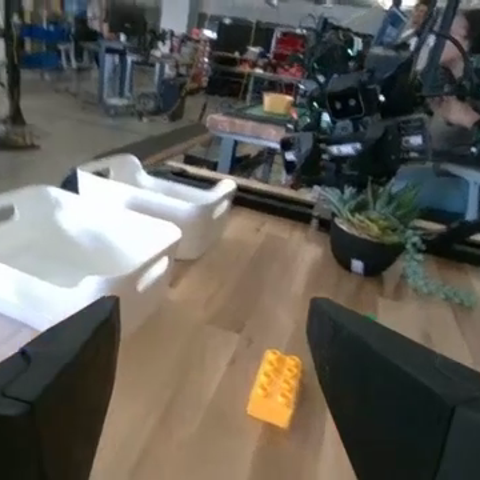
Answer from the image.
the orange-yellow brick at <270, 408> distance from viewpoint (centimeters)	31.9
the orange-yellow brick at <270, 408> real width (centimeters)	3.3
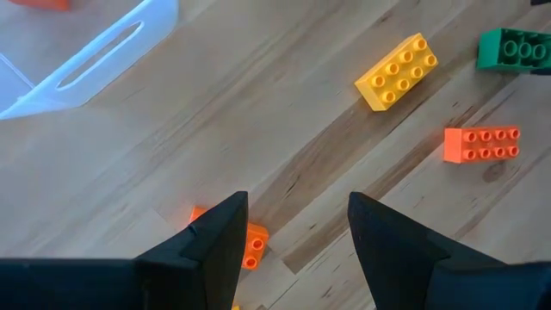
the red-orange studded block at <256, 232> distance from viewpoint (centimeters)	22.3
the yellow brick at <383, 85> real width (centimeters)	3.2
